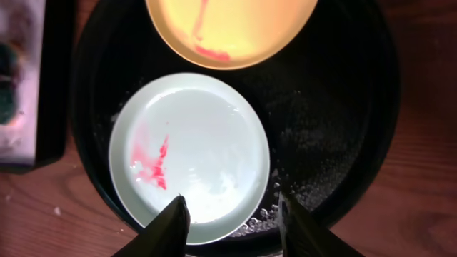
**Where is the smeared mint plate @ column 190, row 149 left-right relative to the gripper fingers, and how far (centimeters)? A rough figure will do.**
left: 4

